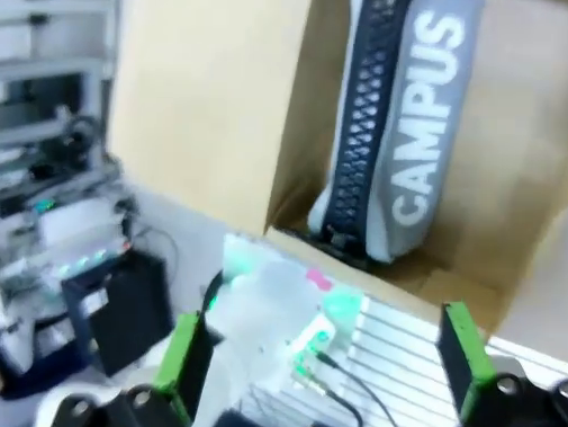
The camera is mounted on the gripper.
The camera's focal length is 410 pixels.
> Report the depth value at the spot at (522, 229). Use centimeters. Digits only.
27.7
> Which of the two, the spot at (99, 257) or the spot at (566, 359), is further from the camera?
spot at (99, 257)
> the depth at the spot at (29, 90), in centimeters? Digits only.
171.2
